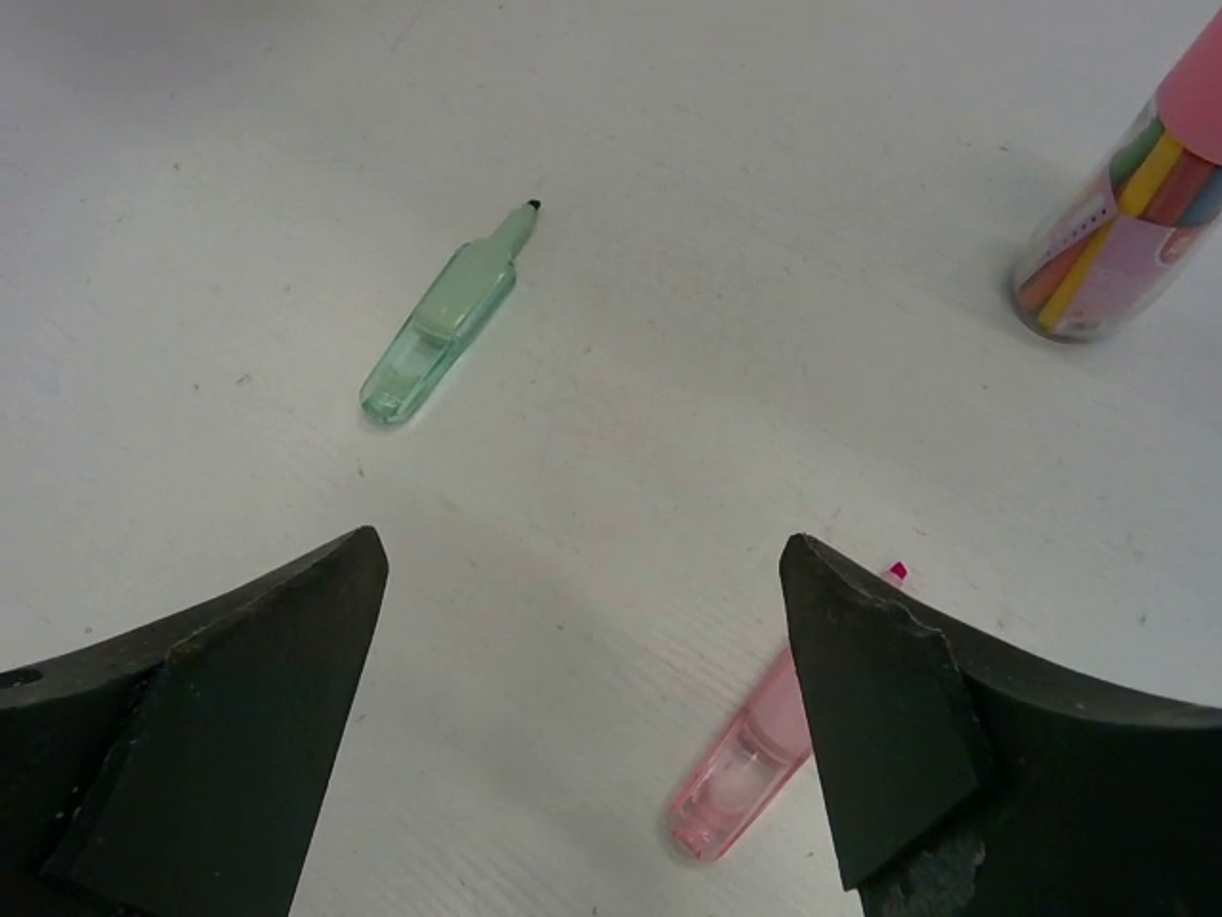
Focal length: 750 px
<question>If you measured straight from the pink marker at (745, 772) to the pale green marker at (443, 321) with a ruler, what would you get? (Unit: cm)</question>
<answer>Looks like 20 cm.</answer>
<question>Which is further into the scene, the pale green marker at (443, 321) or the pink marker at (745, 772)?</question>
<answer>The pale green marker sits farther back.</answer>
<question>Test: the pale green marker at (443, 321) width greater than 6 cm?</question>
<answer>No</answer>
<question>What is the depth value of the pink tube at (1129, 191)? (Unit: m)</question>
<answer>Roughly 0.24 m from the viewpoint.</answer>
